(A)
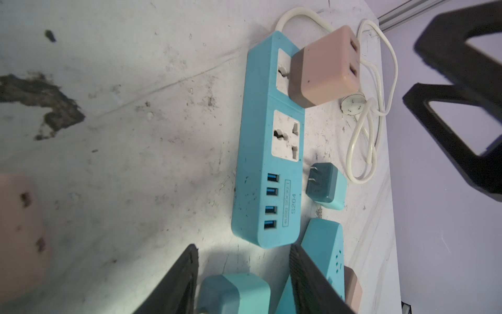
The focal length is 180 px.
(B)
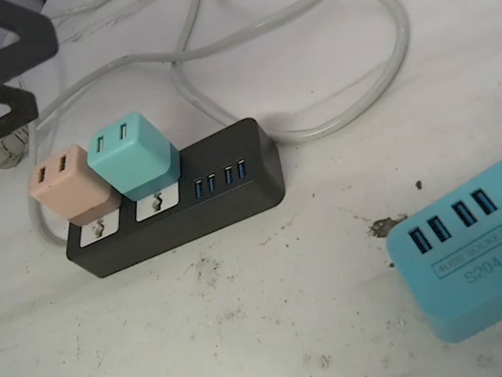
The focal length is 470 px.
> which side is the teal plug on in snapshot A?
right
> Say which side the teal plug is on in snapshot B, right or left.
left
